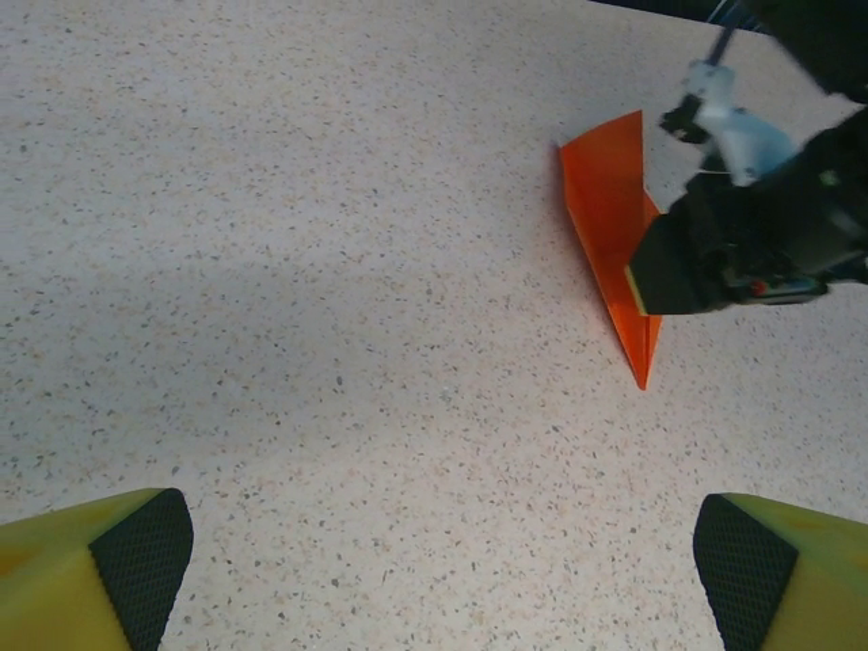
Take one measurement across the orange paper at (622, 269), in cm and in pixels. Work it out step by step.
Actual size ≈ 19.9 cm
Endpoints: (598, 126), (642, 388)
Size in pixels = sqrt((642 - 598)^2 + (388 - 126)^2) = 266 px
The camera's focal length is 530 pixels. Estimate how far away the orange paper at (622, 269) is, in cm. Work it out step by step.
Depth = focal length * actual size / size in pixels = 530 * 19.9 / 266 = 39.7 cm
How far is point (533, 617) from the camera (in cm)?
27.8
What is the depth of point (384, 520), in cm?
27.8
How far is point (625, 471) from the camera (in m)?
0.331
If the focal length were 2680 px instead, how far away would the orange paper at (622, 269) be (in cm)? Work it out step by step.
Depth = focal length * actual size / size in pixels = 2680 * 19.9 / 266 = 200.5 cm
